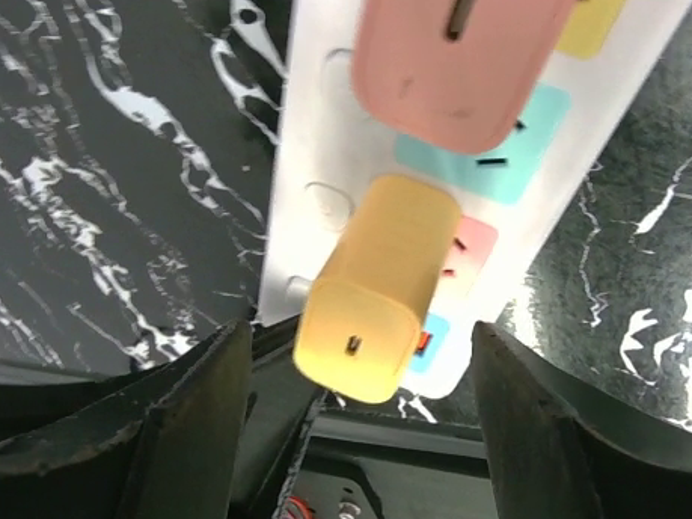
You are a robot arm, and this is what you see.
Prompt: In reach or out of reach: with a 20 millimeters straight-line reach from the fingertips, is the pink outlet at <475, 239> within reach?
(A) Yes (B) No
Response: B

Prompt: is the teal outlet at <499, 175> on the left or right of the robot's hand in this shot?
(A) right (B) left
Response: A

